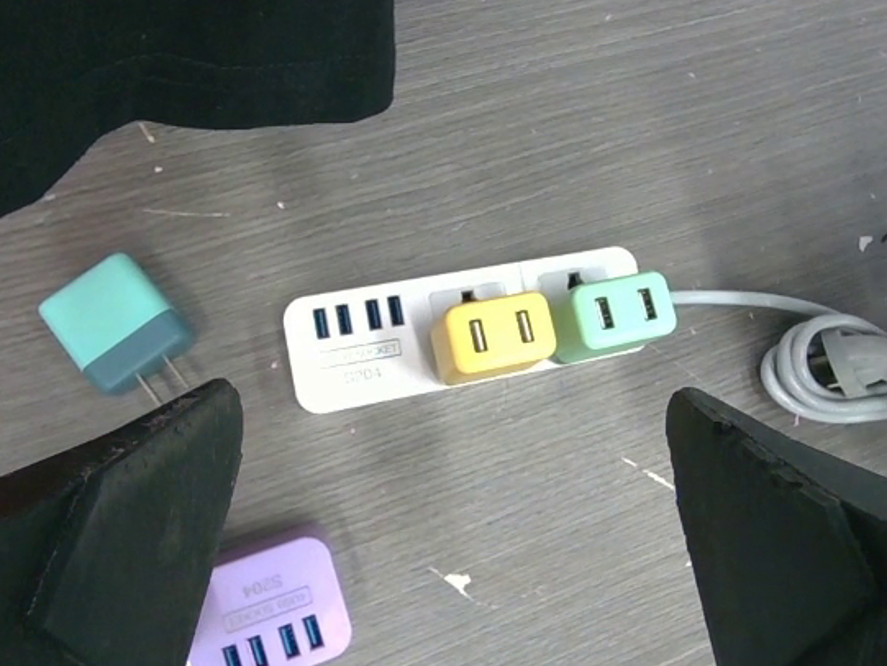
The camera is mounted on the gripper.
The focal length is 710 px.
**If a tag for the gripper must sit beside it facing the teal plug @ column 615, row 314, should it go on the gripper's right or left side?**
right

**Which side edge, left or right, would the teal plug @ column 615, row 314 leave the frame through if it took the shortest horizontal path out?**
right

